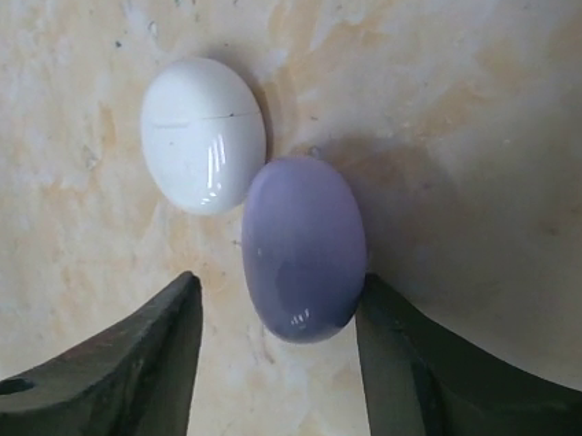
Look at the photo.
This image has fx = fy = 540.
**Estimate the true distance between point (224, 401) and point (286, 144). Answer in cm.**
About 11.7 centimeters

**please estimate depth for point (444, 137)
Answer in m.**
About 0.126 meters

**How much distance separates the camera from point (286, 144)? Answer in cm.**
About 16.2 centimeters

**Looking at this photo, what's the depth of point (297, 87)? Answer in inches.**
About 6.0 inches

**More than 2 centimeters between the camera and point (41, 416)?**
Yes

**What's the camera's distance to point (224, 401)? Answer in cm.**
About 22.2 centimeters

